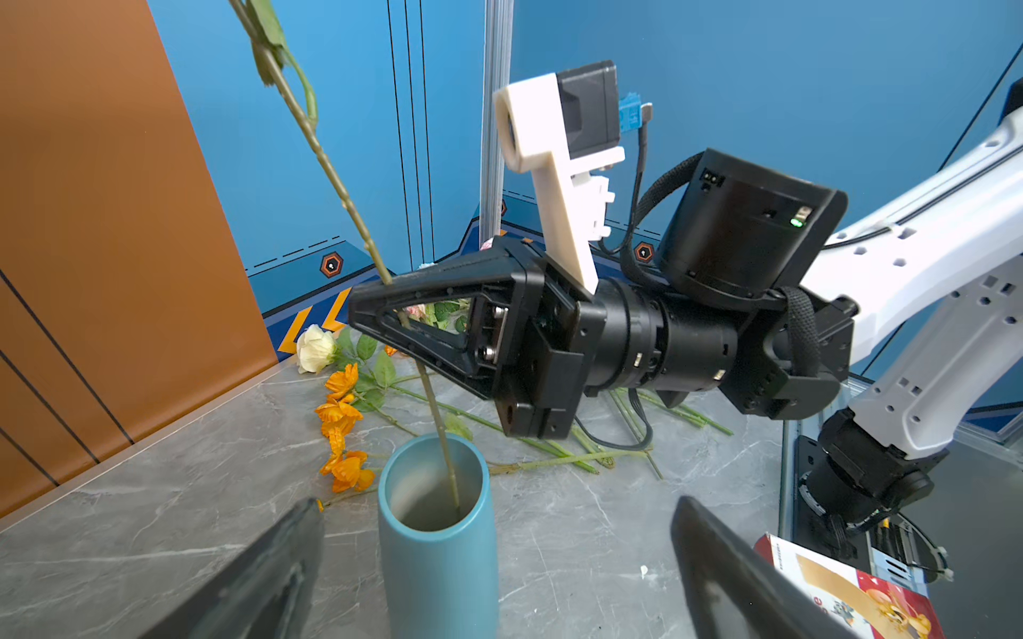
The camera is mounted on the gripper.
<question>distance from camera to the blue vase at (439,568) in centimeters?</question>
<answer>21.4 centimetres</answer>
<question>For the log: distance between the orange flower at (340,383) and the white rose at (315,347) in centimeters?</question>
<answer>9.4 centimetres</answer>
